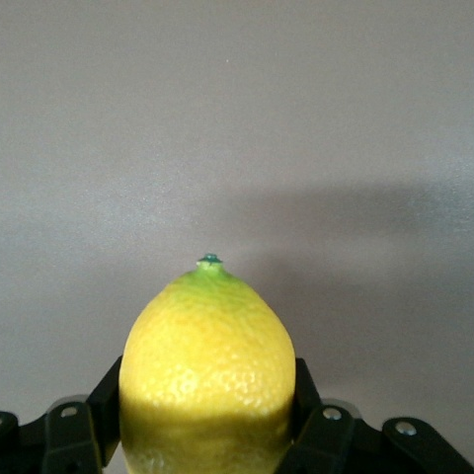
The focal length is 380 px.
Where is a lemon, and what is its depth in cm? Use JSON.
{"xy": [208, 364], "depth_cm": 10.9}
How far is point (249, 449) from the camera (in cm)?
11.1
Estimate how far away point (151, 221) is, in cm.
23.8
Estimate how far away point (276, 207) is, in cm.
23.3
